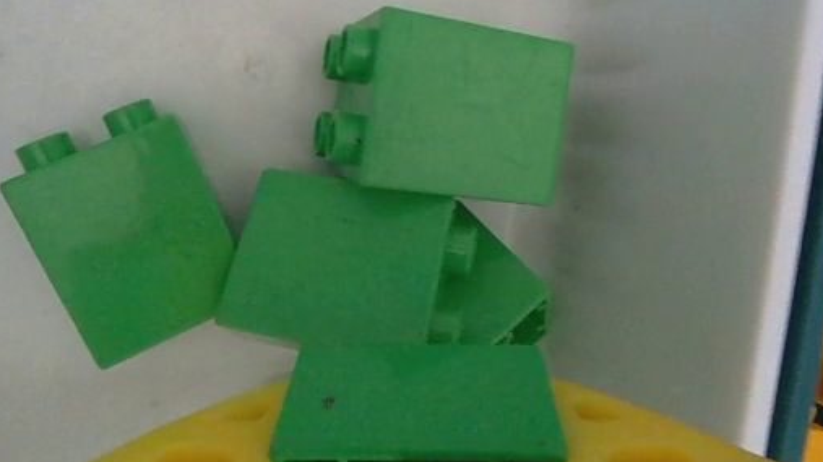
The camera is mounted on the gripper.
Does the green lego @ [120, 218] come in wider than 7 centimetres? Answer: no
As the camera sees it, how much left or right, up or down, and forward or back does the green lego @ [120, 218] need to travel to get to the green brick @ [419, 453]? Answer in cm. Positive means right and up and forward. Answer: [5.3, -2.1, -4.9]
